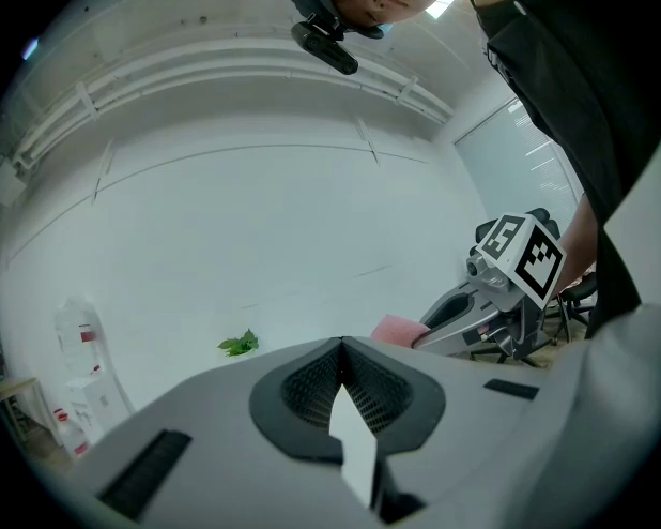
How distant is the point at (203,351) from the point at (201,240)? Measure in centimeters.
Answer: 61.4 cm.
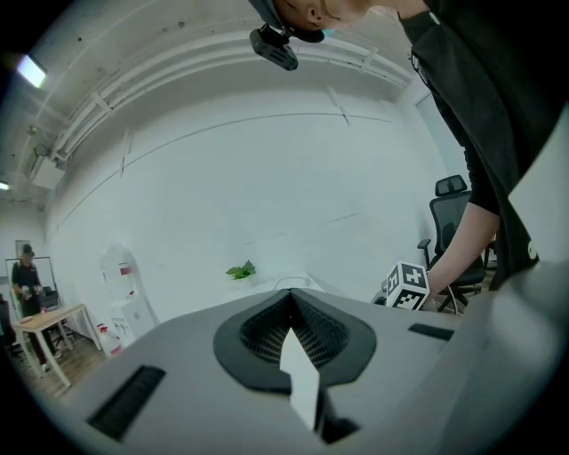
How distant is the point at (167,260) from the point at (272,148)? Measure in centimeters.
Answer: 126.7 cm.
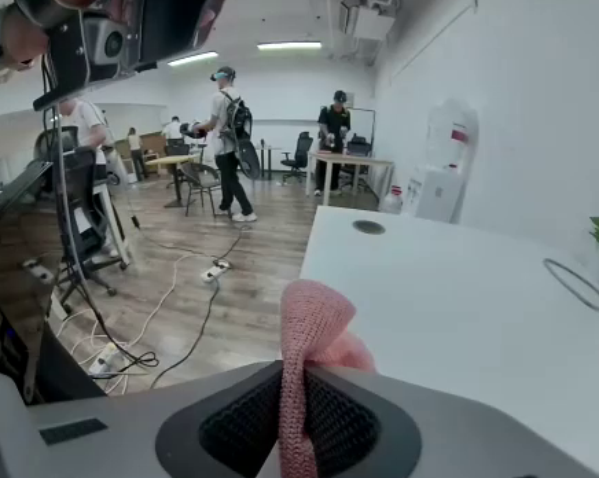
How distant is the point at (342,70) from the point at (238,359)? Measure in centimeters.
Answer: 578.7 cm.
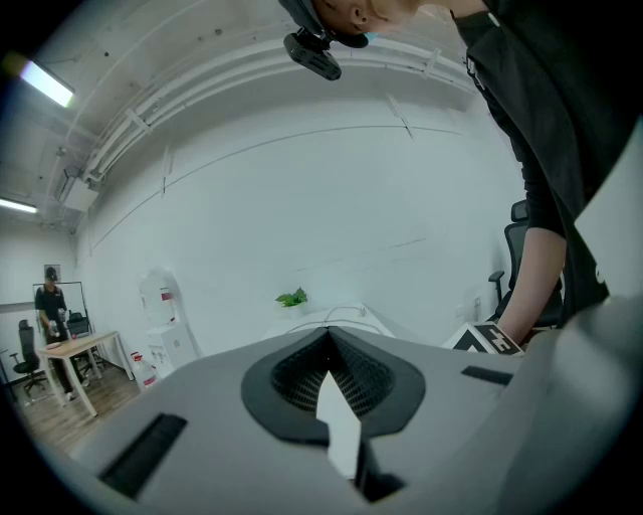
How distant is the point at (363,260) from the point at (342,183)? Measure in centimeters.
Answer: 58.8 cm.
